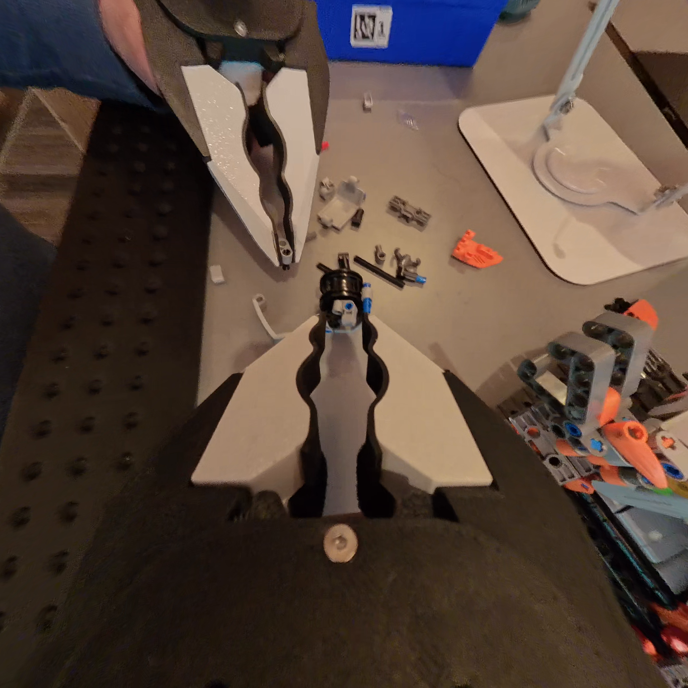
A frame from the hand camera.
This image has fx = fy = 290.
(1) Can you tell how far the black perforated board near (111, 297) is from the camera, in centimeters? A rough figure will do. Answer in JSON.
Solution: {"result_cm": 19}
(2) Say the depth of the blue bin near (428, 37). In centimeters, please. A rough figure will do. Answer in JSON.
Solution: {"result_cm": 31}
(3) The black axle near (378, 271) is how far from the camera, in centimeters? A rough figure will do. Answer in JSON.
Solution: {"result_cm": 23}
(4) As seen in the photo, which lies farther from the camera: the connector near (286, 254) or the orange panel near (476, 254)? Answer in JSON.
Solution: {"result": "orange panel"}
